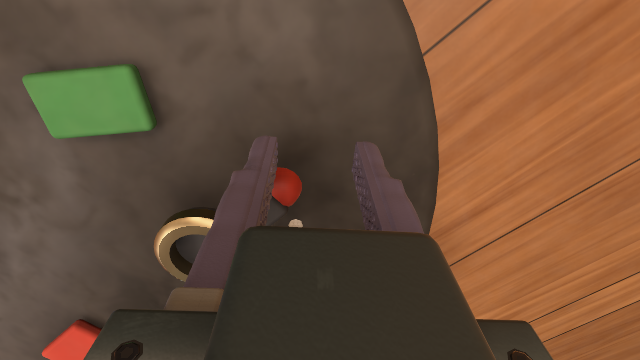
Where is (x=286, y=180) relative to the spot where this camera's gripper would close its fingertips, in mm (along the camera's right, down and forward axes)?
(-15, 14, 2)

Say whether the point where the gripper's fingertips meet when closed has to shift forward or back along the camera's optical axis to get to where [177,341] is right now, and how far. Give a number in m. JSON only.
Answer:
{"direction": "back", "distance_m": 0.112}

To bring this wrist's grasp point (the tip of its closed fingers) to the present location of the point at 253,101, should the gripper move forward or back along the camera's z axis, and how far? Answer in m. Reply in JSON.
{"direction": "forward", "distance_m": 0.027}

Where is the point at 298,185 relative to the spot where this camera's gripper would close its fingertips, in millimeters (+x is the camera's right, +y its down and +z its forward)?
(-9, 17, 8)

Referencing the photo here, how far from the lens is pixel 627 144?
2.366ft

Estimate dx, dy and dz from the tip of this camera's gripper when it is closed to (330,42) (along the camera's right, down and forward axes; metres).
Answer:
(0.008, -0.062, 0.011)

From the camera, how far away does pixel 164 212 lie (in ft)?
0.769

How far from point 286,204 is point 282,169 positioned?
19mm

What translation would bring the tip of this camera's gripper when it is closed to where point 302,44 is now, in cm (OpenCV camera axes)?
(-0.7, -6.1, 1.1)

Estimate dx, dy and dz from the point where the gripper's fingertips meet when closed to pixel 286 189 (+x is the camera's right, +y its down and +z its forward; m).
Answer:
(-0.015, 0.019, 0.002)

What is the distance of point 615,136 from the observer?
0.711 metres

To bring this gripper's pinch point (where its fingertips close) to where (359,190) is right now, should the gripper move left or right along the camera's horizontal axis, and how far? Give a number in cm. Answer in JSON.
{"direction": "right", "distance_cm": 2.0}

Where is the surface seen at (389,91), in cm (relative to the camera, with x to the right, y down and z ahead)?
(4.1, -5.3, 19.4)

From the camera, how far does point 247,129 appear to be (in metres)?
0.204

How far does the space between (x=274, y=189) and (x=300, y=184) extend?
0.051 ft

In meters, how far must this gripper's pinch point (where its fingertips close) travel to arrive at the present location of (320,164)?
0.050

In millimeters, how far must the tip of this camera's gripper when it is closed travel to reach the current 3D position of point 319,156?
46

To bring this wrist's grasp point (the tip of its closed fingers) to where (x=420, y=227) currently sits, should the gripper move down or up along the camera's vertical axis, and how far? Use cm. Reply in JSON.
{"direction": "down", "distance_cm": 2.9}

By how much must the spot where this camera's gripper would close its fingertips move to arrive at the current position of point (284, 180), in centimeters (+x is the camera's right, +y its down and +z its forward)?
(-1.6, 1.4, 0.2)
